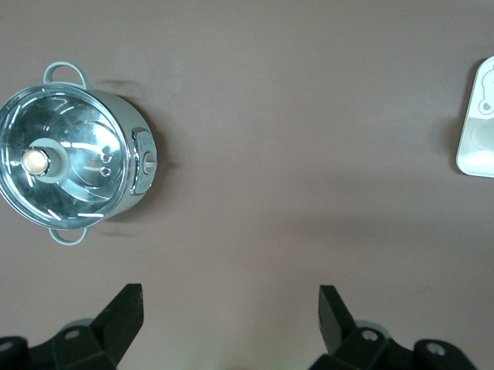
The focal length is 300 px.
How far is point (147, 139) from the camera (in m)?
0.538
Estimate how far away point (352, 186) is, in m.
0.604
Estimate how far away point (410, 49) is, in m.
0.555
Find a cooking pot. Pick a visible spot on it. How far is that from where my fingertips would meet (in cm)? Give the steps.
Where the fingertips would meet: at (230, 301), depth ≈ 16.4 cm
Cooking pot: at (78, 148), depth ≈ 55.5 cm
Ahead = object depth - fingertip depth = 55.5 - 16.4 = 39.1 cm
Right of the fingertips ≈ -30.9 cm
Down from the fingertips ≈ -13.7 cm
Straight-line distance = sqrt(ahead^2 + right^2 + down^2) = sqrt(39.1^2 + (-30.9)^2 + (-13.7)^2) = 51.7 cm
